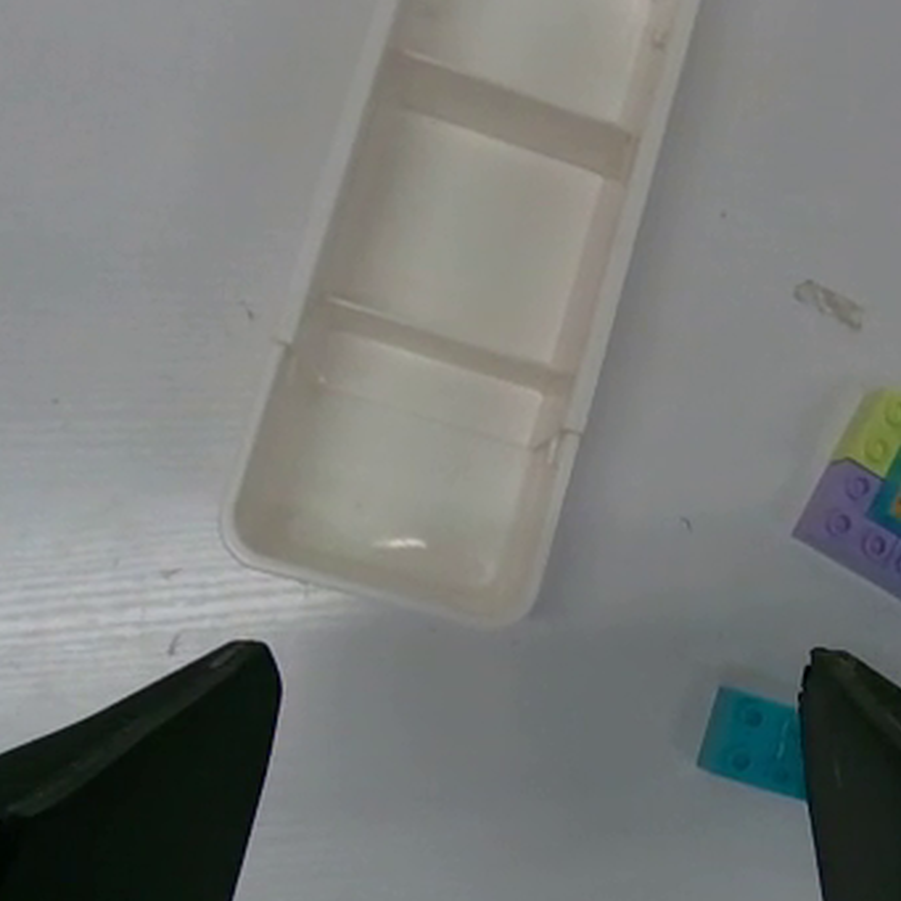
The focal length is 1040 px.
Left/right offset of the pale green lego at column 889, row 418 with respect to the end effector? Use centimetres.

right by 12.6 centimetres

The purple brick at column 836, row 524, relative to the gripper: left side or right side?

right

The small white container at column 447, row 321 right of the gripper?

no

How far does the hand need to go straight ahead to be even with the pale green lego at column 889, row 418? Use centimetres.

20.3 centimetres

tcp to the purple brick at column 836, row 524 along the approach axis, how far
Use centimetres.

17.1 centimetres

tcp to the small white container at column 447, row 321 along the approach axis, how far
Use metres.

0.224 metres

